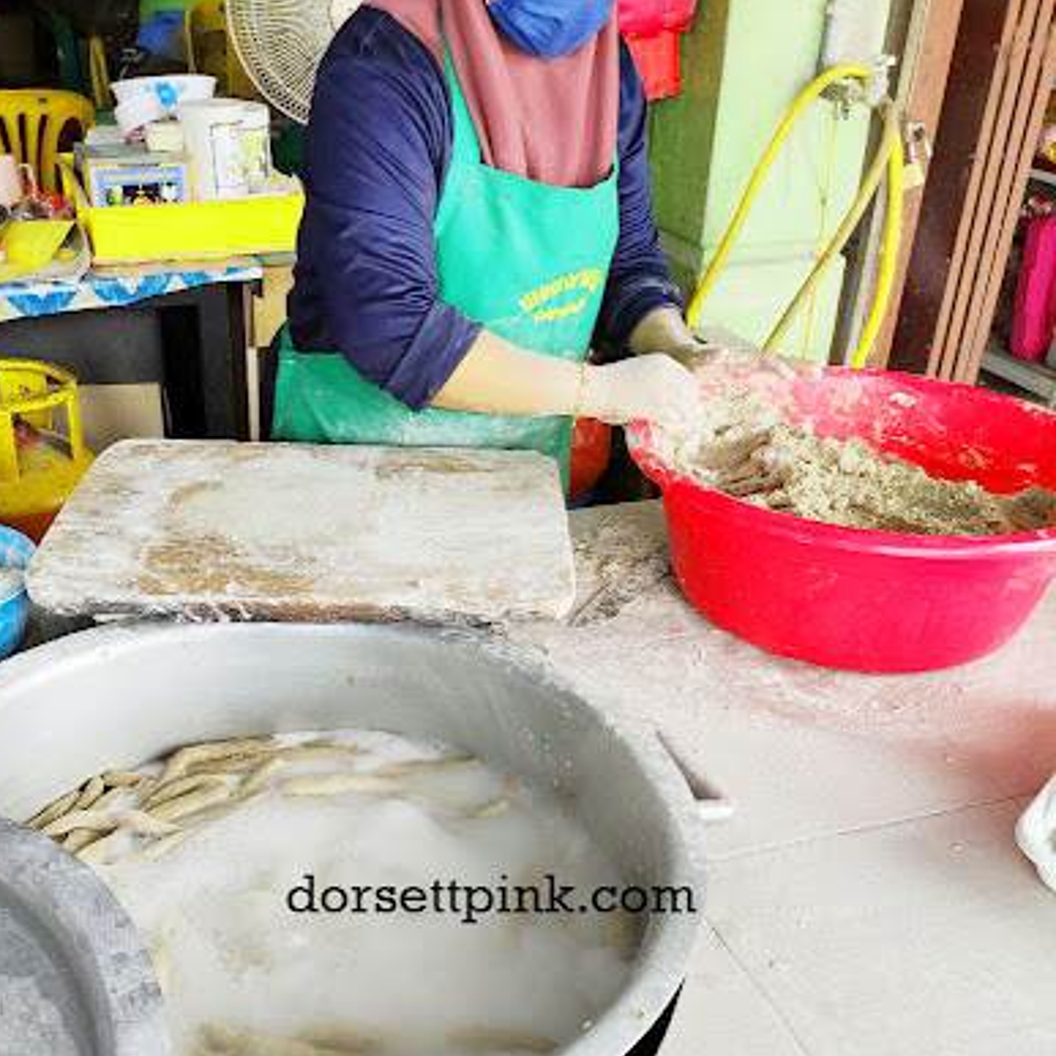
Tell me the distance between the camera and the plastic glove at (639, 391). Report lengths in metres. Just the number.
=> 1.24
